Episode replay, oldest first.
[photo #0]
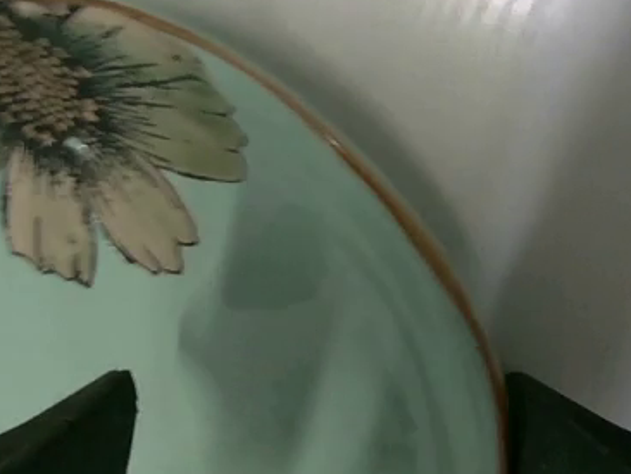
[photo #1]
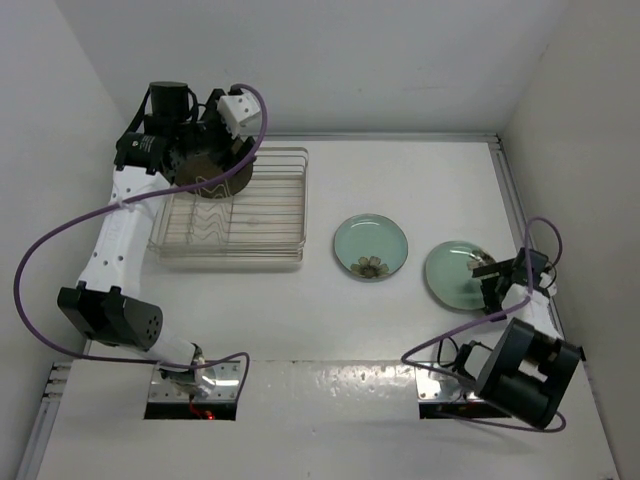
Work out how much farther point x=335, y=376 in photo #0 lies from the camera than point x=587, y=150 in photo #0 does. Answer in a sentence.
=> Behind point x=587, y=150 in photo #0, at a greater camera distance, sits point x=335, y=376 in photo #0, by 1.2 inches.
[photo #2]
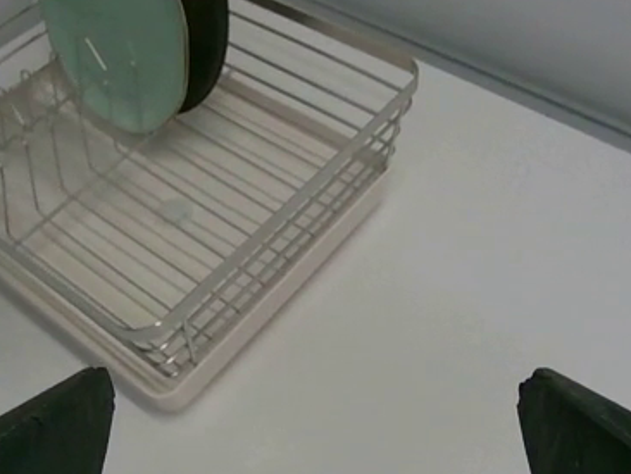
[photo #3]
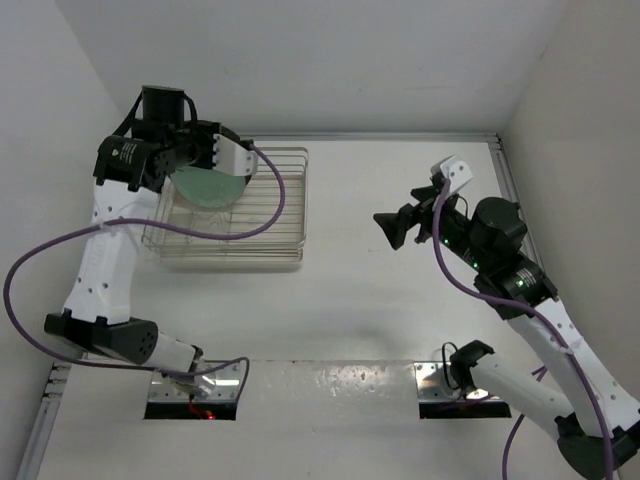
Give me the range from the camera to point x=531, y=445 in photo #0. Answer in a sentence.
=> Relative to the camera, point x=531, y=445 in photo #0 sits at a depth of 4.8 inches.
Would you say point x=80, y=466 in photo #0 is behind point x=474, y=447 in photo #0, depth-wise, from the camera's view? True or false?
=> False.
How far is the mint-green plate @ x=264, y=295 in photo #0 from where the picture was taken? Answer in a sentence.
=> The depth of the mint-green plate @ x=264, y=295 in photo #0 is 5.7 inches.
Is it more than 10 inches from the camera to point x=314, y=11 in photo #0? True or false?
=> False.
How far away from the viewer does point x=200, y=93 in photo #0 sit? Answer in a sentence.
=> The estimated depth of point x=200, y=93 in photo #0 from the camera is 4.9 inches.
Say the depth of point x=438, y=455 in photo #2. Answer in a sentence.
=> Point x=438, y=455 in photo #2 sits 18.6 inches from the camera.
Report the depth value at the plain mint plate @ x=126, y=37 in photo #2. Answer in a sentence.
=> The plain mint plate @ x=126, y=37 in photo #2 sits 23.5 inches from the camera.
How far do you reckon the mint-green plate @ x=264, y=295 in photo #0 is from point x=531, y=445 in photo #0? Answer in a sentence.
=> The 3D distance between the mint-green plate @ x=264, y=295 in photo #0 and point x=531, y=445 in photo #0 comes to 2.4 inches.
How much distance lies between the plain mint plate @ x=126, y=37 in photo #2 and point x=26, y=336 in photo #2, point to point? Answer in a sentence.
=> The Euclidean distance from the plain mint plate @ x=126, y=37 in photo #2 to point x=26, y=336 in photo #2 measures 10.5 inches.
